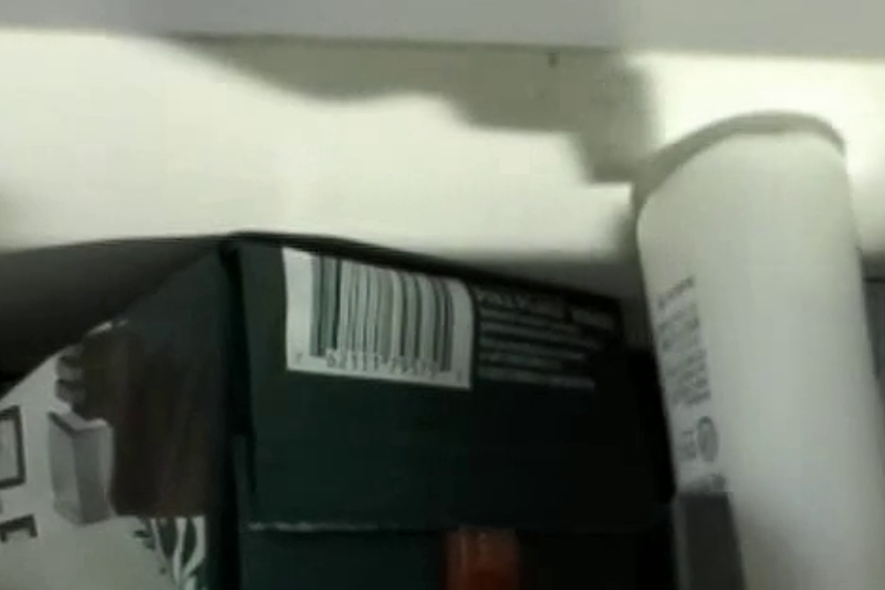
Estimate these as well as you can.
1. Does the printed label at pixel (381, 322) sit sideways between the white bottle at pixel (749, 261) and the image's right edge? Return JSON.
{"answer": "no"}
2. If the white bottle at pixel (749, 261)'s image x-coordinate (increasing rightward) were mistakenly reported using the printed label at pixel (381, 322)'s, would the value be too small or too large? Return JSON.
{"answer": "too small"}
